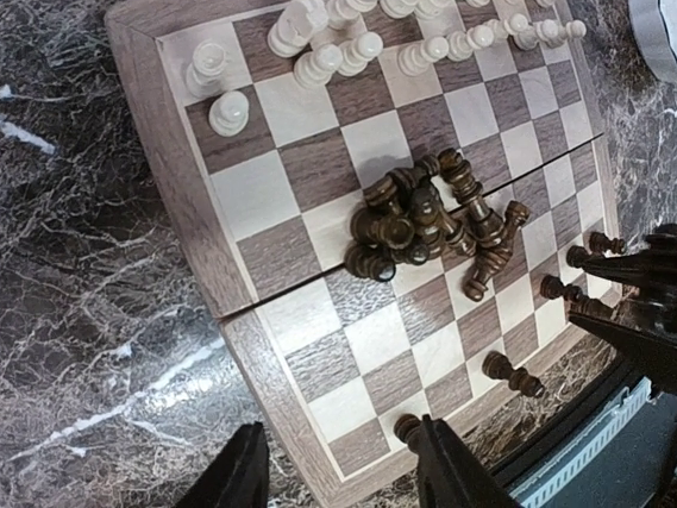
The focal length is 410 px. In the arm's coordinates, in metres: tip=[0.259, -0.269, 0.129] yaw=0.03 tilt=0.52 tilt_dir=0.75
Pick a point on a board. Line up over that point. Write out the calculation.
Board: pixel (339, 353)
Spot straight below the gripper: (262, 331)
Gap right in the picture: about 0.037 m
Gap up in the picture: about -0.017 m
Picture right, in the arm's axes = (cos(yaw), sin(yaw)) = (cos(0.03), sin(0.03)) = (1.000, 0.030)
Picture up, in the arm's axes = (-sin(yaw), cos(yaw)) = (-0.030, 1.000)
Move = gap right * picture right + gap up * picture up = 0.037 * (1.000, 0.030) + (-0.017) * (-0.030, 1.000) = (0.038, -0.016) m
Goal = tip + move = (0.259, -0.269) + (0.038, -0.016) = (0.297, -0.285) m
Length of the move = sqrt(0.038^2 + (-0.016)^2) = 0.041 m
Lined up before moving (within 0.02 m)? 0.041 >= 0.02, so no
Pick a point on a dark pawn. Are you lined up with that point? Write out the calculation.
Dark pawn: pixel (499, 368)
Spot straight below the gripper: (262, 331)
Gap right in the picture: about 0.134 m
Gap up in the picture: about -0.044 m
Picture right, in the arm's axes = (cos(yaw), sin(yaw)) = (cos(0.03), sin(0.03)) = (1.000, 0.030)
Picture up, in the arm's axes = (-sin(yaw), cos(yaw)) = (-0.030, 1.000)
Move = gap right * picture right + gap up * picture up = 0.134 * (1.000, 0.030) + (-0.044) * (-0.030, 1.000) = (0.135, -0.040) m
Goal = tip + move = (0.259, -0.269) + (0.135, -0.040) = (0.394, -0.309) m
Length of the move = sqrt(0.135^2 + (-0.040)^2) = 0.141 m
Lined up (within 0.02 m)? 0.141 >= 0.02, so no
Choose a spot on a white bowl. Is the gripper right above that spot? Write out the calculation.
White bowl: pixel (654, 7)
Spot straight below the gripper: (262, 331)
Gap right in the picture: about 0.362 m
Gap up in the picture: about 0.238 m
Picture right, in the arm's axes = (cos(yaw), sin(yaw)) = (cos(0.03), sin(0.03)) = (1.000, 0.030)
Picture up, in the arm's axes = (-sin(yaw), cos(yaw)) = (-0.030, 1.000)
Move = gap right * picture right + gap up * picture up = 0.362 * (1.000, 0.030) + 0.238 * (-0.030, 1.000) = (0.355, 0.249) m
Goal = tip + move = (0.259, -0.269) + (0.355, 0.249) = (0.614, -0.020) m
Length of the move = sqrt(0.355^2 + 0.249^2) = 0.434 m
Lined up (within 0.02 m)? 0.434 >= 0.02, so no
